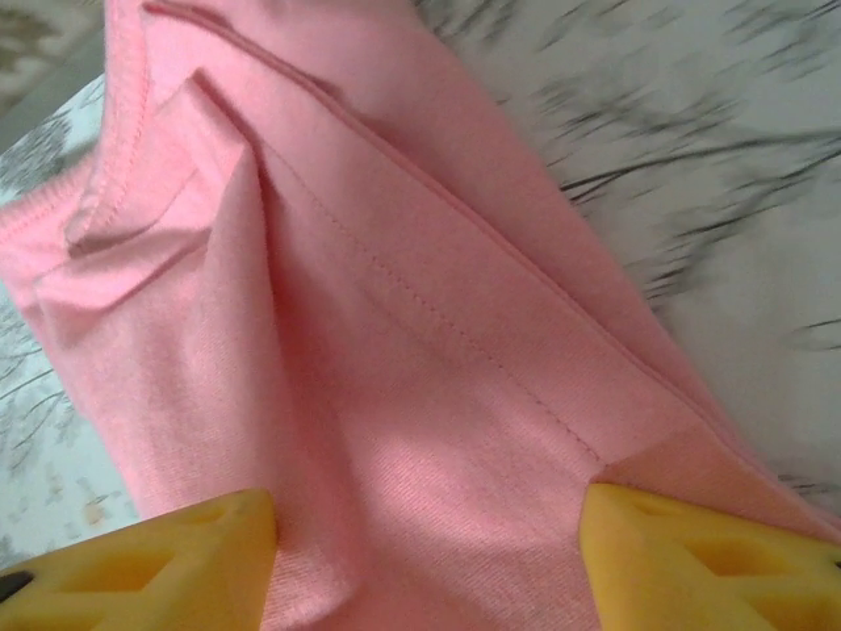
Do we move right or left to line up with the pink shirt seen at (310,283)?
Left
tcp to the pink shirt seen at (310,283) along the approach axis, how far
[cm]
3.9 cm
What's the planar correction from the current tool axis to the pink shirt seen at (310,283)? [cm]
Left by 2.7 cm; up by 2.9 cm
